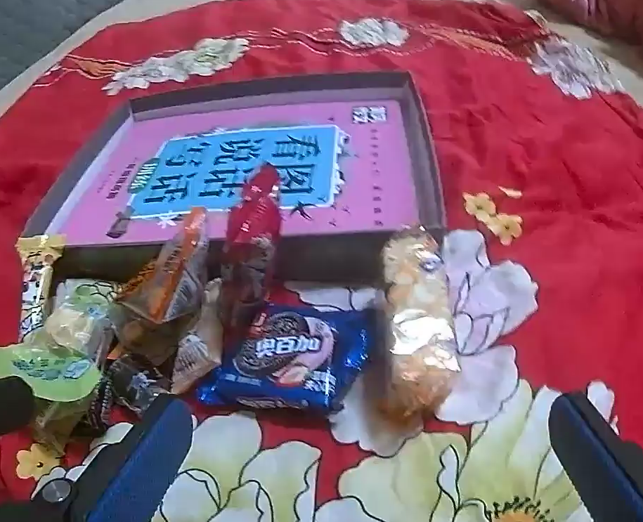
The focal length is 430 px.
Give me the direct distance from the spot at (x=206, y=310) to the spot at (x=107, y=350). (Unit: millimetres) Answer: ~65 millimetres.
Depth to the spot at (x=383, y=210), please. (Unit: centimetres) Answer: ~28.5 centimetres.
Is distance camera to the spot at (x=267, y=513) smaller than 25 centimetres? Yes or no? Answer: Yes.
